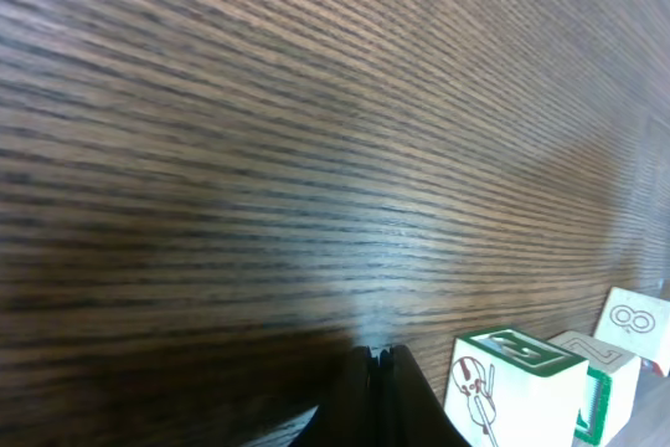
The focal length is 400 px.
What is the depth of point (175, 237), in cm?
6.6
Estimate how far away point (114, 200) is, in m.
0.06
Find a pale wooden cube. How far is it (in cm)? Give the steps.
Location: (515, 386)
Edge pixels: (449, 380), (581, 399)
Apparent span = sqrt((581 - 449)^2 + (399 - 380)^2) = 133 px
True span: about 3.8 cm
Depth = focal length * true span / apparent span = 400 * 3.8 / 133 = 11.4 cm
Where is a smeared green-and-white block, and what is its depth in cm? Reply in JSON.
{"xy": [614, 364], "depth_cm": 14.7}
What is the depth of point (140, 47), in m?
0.06
